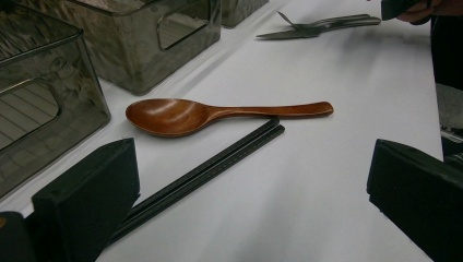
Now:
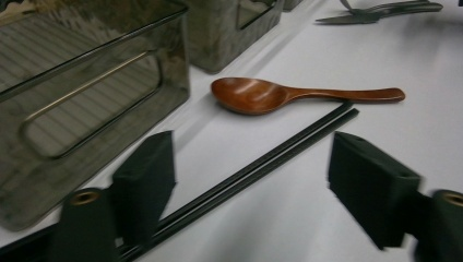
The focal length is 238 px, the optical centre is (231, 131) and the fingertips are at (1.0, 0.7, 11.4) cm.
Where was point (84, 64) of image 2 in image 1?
out of view
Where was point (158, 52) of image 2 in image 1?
[49, 79]
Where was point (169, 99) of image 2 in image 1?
[85, 125]
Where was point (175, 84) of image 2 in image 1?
[91, 108]
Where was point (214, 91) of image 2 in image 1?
[130, 114]
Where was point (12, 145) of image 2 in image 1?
out of view
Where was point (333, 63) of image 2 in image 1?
[268, 79]
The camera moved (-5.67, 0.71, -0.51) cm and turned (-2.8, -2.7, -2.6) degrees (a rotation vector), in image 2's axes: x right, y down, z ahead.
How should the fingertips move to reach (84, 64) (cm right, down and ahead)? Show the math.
Same point in image 1: out of view, so can't triangulate
Depth ≈ 11.5 cm
Right of the camera = (x − centre x) × depth / focal length = (84 − 231) × 11.5 / 238 = -7.1 cm
Down from the camera = (y − centre y) × depth / focal length = (64 − 131) × 11.5 / 238 = -3.2 cm
From the fingertips = (right, down, depth) − fingertips = (-7.1, -3.2, 11.5) − (1.0, 0.7, 11.4) = (-8.1, -3.9, 0.1) cm
Would the fingertips close on that exact spot? no
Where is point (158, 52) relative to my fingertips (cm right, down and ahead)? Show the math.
Same point in image 1: (49, 79)
Lens distortion: small
With the camera's turn undone = (49, 79) rotated by (2.8, 2.7, 2.6) degrees = (67, 61)
Shift in x = 67 − 158 = -91 px
Pixels from centre = 67 − 231 = -164 px
Depth = (focal length × move right − pixels from centre × move ahead) / shift = (238 × (-5.67) − (-164) × (-0.51)) / (-91) = (-1349.46 − 83.64) / (-91) = -1433.1 / (-91) = 15.7 cm
Right of the camera = (x − centre x) × depth / focal length = (158 − 231) × 15.7 / 238 = -4.8 cm
Down from the camera = (y − centre y) × depth / focal length = (52 − 131) × 15.7 / 238 = -5.2 cm
From the fingertips = (right, down, depth) − fingertips = (-4.8, -5.2, 15.7) − (1.0, 0.7, 11.4) = (-5.8, -5.9, 4.3) cm
Would the fingertips close on that exact spot? no
